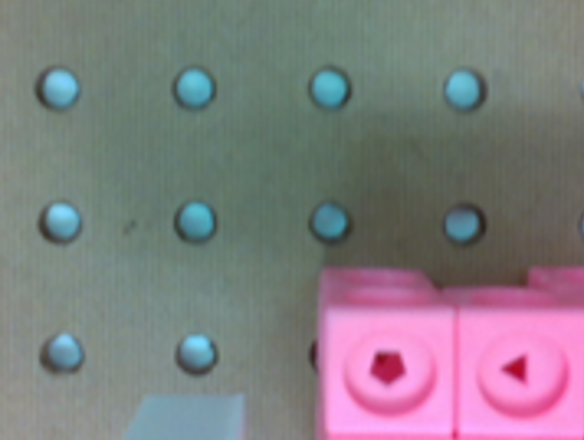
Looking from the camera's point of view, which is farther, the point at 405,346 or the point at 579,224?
the point at 579,224

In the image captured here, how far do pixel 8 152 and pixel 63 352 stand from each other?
39 millimetres

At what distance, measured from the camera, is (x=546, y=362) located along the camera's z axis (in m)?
0.153

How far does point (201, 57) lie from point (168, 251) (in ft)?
0.121

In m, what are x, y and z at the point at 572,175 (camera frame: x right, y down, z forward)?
(0.052, -0.008, 0.187)

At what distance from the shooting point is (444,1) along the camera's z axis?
184mm

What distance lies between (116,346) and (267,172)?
43mm

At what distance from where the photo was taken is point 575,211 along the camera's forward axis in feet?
0.617

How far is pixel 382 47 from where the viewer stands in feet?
0.606

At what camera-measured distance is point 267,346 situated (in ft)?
0.627

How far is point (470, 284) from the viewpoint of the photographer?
0.622 feet

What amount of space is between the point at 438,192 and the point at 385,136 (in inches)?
0.56

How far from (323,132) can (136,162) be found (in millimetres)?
35

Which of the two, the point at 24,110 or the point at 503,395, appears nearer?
the point at 503,395

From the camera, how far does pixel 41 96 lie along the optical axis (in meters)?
0.187

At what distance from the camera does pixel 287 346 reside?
191 mm

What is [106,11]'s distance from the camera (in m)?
0.184

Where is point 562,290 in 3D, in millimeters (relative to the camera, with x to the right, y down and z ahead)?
(45, 12, 168)

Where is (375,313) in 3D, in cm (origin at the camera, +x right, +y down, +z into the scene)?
(1.3, 1.4, 15.1)

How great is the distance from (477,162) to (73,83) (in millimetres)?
77

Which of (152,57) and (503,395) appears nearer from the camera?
(503,395)
